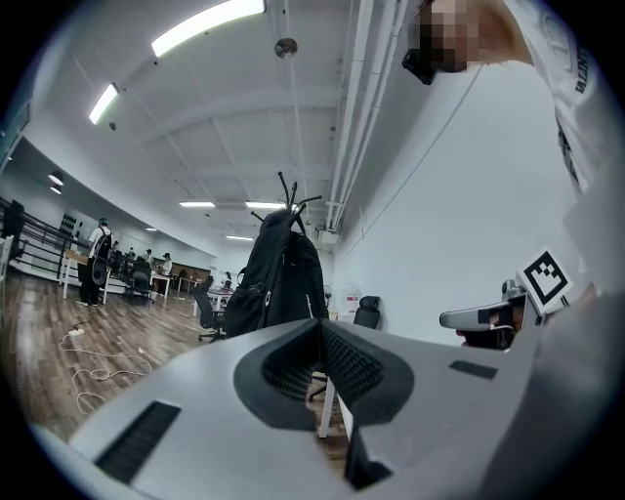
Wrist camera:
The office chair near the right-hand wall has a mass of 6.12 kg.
Given the backpack seen at (279, 278) and the spot at pixel (353, 176), return the one farther from the camera. Answer: The spot at pixel (353, 176)
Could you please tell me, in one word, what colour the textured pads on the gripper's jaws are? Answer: Black
Can you measure the spot at pixel (339, 180) to the spot at pixel (202, 287)? A rough figure will do. Answer: About 3.1 metres
what's the real distance the spot at pixel (353, 176) to the backpack seen at (279, 278)
A rough figure will do. Answer: About 1.9 metres
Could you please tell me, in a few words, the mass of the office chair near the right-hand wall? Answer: It is 6.12 kg
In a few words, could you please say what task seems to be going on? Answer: Handling a black backpack
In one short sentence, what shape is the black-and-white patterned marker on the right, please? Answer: The marker is square.
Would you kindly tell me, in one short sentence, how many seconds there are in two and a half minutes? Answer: There are 150 seconds in two and a half minutes.
